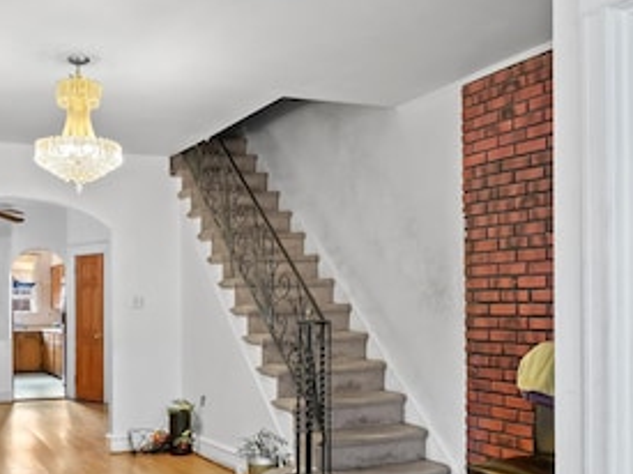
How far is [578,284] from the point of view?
2.35 m

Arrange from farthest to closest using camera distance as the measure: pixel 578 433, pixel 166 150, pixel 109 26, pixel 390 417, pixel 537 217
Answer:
pixel 166 150
pixel 390 417
pixel 537 217
pixel 109 26
pixel 578 433

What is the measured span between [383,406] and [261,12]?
2780 mm

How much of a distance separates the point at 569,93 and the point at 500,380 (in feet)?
7.70

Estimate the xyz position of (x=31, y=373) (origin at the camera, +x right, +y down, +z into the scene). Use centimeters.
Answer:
(-568, 271, 1287)

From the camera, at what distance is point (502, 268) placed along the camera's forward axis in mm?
4372

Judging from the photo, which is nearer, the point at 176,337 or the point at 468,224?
the point at 468,224

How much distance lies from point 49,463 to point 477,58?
4317 millimetres

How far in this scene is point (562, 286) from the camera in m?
2.40

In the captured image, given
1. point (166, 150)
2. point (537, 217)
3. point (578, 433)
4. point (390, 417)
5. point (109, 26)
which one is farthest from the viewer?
point (166, 150)

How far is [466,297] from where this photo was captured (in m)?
4.63

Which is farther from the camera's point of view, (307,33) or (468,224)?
(468,224)

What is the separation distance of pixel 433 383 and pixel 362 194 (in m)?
1.62

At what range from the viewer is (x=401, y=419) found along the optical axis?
16.5 ft

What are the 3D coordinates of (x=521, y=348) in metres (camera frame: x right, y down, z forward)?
(1.14, 0.67, 4.22)

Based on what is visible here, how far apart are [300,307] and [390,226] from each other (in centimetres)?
89

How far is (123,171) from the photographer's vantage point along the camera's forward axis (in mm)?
6183

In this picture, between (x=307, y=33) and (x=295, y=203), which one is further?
(x=295, y=203)

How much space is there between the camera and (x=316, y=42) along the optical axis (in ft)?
12.9

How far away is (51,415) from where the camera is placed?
782 centimetres

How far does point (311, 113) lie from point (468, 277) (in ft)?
7.99

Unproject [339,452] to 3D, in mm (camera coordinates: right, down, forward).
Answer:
(134, 1410, 4481)

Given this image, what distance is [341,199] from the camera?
19.4 ft
